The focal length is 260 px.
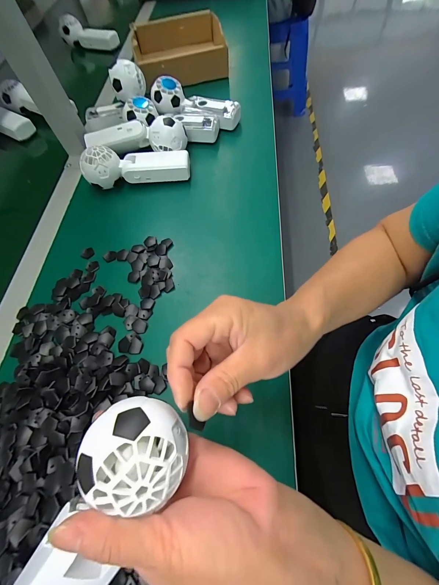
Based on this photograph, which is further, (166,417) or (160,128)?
(160,128)

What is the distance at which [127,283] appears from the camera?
35.3 centimetres

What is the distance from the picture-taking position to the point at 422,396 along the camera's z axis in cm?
19.9

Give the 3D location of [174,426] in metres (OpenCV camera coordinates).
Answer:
(-0.027, 0.081, 0.156)

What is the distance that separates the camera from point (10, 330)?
33.7 centimetres

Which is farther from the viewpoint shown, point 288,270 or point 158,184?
point 288,270

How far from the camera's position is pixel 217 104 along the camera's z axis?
46.7cm

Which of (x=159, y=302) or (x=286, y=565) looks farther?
(x=159, y=302)

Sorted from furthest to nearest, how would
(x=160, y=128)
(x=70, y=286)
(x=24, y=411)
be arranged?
(x=160, y=128) → (x=70, y=286) → (x=24, y=411)

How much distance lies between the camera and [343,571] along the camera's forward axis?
0.141 meters

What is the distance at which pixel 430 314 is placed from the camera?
0.647 feet

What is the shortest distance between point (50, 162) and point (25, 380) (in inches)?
20.86

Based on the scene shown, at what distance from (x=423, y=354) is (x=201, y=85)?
0.666 meters

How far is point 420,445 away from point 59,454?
0.306 meters

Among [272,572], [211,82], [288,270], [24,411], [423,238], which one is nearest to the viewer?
[272,572]

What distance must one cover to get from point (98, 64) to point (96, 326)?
85.2cm

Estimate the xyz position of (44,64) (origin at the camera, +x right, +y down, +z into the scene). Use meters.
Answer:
(-0.255, -0.332, 0.376)

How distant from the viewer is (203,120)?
46.4cm

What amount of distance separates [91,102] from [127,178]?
31.49 inches

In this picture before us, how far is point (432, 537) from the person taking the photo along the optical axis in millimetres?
168

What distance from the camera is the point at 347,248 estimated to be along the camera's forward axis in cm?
29.5

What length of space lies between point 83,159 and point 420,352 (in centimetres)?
48.8

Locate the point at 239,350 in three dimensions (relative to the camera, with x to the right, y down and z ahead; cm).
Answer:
(1.4, 3.9, 17.5)
